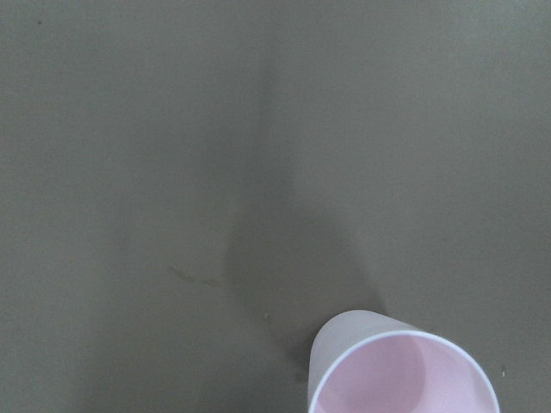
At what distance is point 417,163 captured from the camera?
0.24m

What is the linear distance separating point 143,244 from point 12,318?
0.09m

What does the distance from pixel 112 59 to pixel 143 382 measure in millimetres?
194

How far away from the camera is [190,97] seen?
24.1 cm

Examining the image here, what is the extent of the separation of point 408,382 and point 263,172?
14.9 cm

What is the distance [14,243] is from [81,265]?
0.04m

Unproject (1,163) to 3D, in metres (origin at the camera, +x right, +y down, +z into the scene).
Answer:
(-0.164, -0.027, 0.238)

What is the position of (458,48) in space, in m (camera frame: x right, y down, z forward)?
(0.112, -0.098, 0.245)

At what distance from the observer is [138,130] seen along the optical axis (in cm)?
24.0

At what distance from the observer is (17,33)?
0.24m

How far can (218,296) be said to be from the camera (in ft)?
0.78

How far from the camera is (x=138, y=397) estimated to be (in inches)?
9.29

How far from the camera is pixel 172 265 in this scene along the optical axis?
23.8cm

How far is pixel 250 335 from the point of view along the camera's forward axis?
238mm

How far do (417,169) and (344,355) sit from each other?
4.98 inches

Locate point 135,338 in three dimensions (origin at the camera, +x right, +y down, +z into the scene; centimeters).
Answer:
(-8.3, 7.7, 23.7)

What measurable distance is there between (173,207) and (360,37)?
153 mm

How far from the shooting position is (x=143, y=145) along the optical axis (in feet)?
0.79
